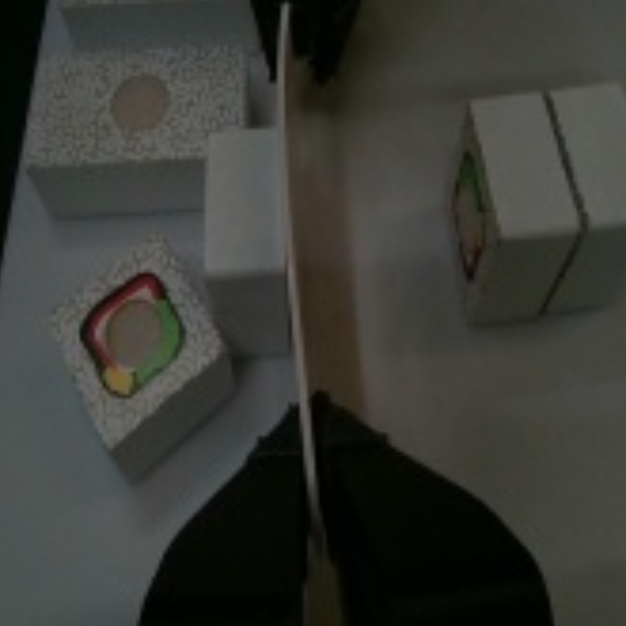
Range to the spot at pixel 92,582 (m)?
The camera is 0.161 metres from the spot at pixel 92,582.
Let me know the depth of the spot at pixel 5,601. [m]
About 0.160 metres.
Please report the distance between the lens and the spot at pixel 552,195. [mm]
I'd say 154 millimetres.
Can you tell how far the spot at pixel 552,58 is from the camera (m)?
Close to 0.225 metres.
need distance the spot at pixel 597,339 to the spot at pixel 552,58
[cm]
Estimated: 8.7 centimetres.
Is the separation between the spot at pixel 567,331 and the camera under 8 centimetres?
nope
